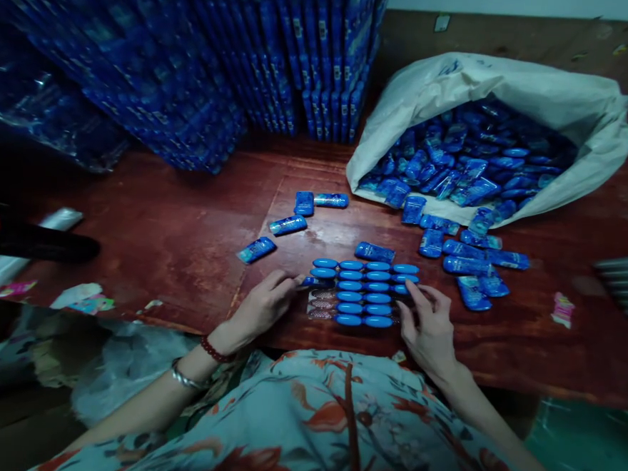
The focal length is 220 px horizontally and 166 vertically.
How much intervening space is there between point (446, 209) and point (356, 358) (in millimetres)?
369

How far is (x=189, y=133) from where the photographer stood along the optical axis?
398 mm

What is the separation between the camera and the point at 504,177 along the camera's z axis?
40.2 cm

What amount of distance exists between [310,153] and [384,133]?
21.0cm

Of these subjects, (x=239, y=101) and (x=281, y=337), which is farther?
(x=239, y=101)

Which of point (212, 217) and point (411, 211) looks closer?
point (411, 211)

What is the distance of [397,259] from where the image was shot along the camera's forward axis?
0.407 m

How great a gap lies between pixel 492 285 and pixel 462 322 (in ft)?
0.314

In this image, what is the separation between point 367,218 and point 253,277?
0.859 feet

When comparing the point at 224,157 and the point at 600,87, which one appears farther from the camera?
the point at 224,157

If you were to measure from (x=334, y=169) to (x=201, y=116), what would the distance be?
0.282m

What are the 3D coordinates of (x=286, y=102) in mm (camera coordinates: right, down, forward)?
(-57, -363, 447)

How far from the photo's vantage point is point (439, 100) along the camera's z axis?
1.044 feet

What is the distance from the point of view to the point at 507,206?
39.0cm

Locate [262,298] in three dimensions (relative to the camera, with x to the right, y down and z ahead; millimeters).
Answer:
(-62, 104, 290)

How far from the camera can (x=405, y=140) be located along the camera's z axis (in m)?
0.428

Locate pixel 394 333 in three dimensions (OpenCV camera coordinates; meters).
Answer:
(0.132, 0.209, 0.367)

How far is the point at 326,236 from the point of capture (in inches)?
17.20

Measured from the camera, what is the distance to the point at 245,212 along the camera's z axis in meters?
0.471

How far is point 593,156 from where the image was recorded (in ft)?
1.005

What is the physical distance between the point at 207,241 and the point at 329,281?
26.1cm
